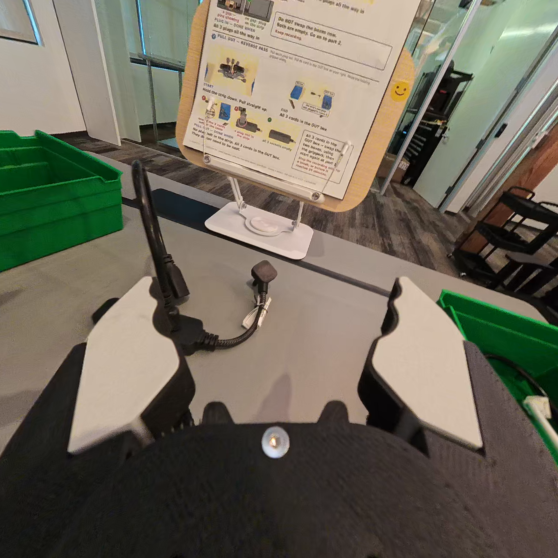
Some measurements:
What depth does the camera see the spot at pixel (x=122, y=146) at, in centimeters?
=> ~284.3 centimeters
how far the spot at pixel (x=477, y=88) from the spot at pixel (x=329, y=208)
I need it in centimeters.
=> ~489.1 centimeters
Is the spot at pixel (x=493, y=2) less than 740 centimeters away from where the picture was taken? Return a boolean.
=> true
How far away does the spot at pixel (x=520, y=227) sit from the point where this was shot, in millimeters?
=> ~3946 millimeters
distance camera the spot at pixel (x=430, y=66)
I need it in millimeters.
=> ~3629 millimeters
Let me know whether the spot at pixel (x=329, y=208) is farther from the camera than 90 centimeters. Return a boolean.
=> false
